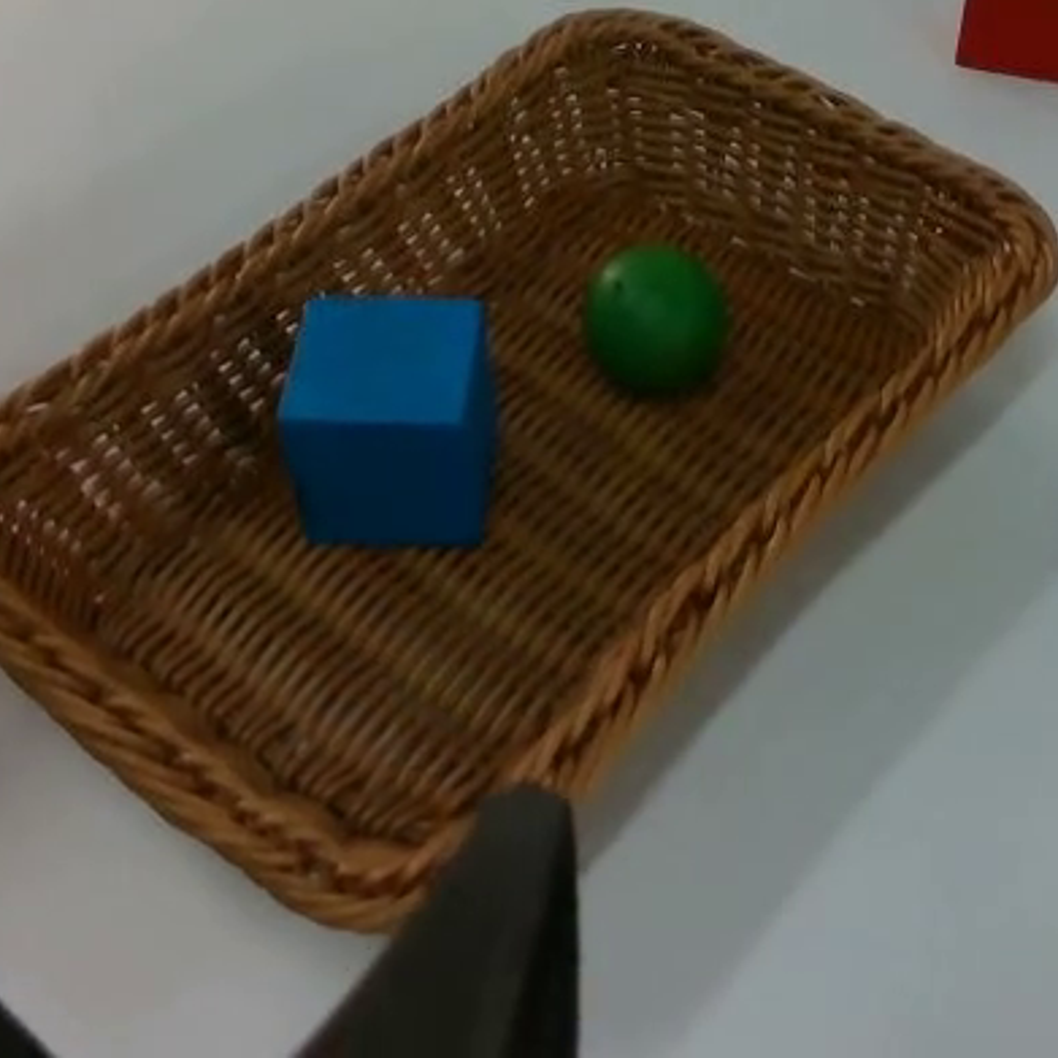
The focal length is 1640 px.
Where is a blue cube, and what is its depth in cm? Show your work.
Position in the image: (391, 382)
Edges: (388, 299), (388, 545)
Apparent size = 545 - 299 = 246 px
Actual size ≈ 7.0 cm
Distance from the camera = focal length · actual size / apparent size = 1640 · 7.0 / 246 = 46.7 cm
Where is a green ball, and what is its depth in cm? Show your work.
Position in the image: (656, 301)
Edges: (657, 244), (657, 393)
Apparent size = 393 - 244 = 149 px
Actual size ≈ 4.5 cm
Distance from the camera = focal length · actual size / apparent size = 1640 · 4.5 / 149 = 49.5 cm
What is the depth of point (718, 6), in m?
0.67
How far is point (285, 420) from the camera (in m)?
0.43
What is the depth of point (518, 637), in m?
0.45
